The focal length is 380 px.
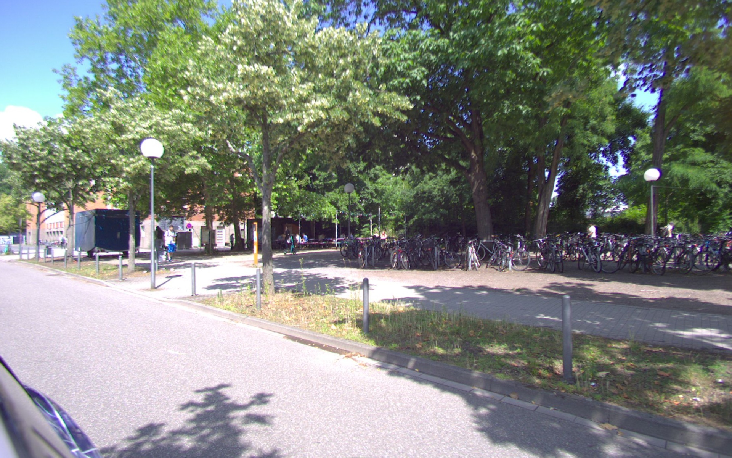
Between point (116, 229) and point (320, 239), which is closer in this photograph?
point (116, 229)

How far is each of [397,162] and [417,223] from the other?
52.7 ft

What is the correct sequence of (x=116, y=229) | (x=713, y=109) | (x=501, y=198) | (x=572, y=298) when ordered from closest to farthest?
(x=572, y=298), (x=713, y=109), (x=116, y=229), (x=501, y=198)

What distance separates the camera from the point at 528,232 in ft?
97.2

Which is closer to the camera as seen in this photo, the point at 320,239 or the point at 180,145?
the point at 180,145

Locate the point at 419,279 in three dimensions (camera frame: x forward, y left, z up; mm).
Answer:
(10762, -1665, -1436)

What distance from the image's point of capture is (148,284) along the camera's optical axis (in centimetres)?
1179

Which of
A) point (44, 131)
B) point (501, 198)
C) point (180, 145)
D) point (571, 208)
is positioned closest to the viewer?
point (180, 145)

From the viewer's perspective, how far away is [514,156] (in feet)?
84.4

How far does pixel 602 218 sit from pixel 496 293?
3354cm

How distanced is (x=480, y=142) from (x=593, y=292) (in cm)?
714

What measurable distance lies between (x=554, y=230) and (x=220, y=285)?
1093 inches

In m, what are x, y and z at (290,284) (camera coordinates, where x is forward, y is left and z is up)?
(10.41, 1.92, -1.51)

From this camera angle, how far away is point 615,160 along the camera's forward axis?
24957mm

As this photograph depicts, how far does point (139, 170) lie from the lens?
1256 cm

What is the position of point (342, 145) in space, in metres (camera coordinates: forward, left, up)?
(8.05, 0.37, 1.68)

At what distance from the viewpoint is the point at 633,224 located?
99.2 feet

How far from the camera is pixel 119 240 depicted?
24.0 meters

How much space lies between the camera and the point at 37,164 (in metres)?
18.2

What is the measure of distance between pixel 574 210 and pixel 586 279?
26.2m

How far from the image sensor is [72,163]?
723 inches

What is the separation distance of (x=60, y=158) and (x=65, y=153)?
674mm

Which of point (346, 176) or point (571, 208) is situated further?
point (346, 176)
